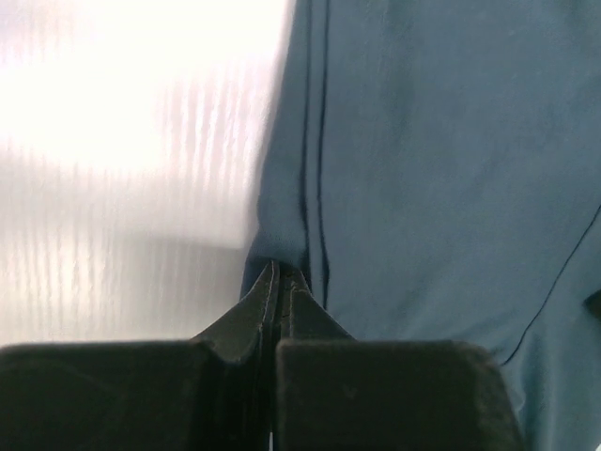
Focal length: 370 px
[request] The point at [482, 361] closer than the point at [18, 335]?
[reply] yep
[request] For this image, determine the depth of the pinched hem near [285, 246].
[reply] roughly 0.146 m
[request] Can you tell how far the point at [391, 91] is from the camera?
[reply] roughly 0.138 m
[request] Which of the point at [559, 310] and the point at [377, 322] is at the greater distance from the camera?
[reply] the point at [559, 310]
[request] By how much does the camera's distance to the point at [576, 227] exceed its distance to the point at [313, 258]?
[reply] roughly 0.030 m
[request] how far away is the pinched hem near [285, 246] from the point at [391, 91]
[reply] roughly 0.072 m
